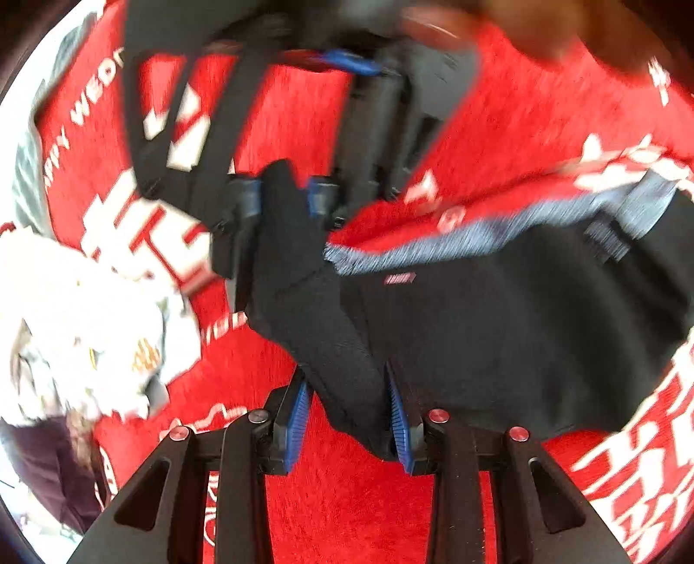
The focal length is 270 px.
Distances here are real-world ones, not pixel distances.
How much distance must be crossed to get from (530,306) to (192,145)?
38.5 cm

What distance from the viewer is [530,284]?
186 millimetres

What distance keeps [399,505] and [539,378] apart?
0.179 meters

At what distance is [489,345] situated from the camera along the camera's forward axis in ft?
0.557

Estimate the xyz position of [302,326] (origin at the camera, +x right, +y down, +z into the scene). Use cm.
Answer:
(-1.5, 1.1, 9.0)

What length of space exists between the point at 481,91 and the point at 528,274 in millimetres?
203

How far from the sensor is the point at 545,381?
14.9 centimetres

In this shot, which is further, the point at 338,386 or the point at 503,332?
the point at 503,332

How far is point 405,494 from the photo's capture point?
0.205 metres

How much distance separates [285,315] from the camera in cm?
8.9

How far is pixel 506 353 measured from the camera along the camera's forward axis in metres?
0.166

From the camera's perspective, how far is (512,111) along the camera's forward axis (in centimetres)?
21.0

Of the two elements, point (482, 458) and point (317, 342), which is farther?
point (317, 342)

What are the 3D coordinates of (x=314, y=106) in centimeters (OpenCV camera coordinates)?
(-3.6, -20.7, 23.9)

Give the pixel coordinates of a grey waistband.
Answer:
(477,233)

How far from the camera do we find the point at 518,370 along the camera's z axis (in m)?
0.159

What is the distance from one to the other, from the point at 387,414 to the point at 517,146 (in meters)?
0.338

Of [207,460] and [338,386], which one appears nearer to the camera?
[207,460]

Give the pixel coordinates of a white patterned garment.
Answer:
[96, 330]

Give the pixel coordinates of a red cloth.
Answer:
(348,498)
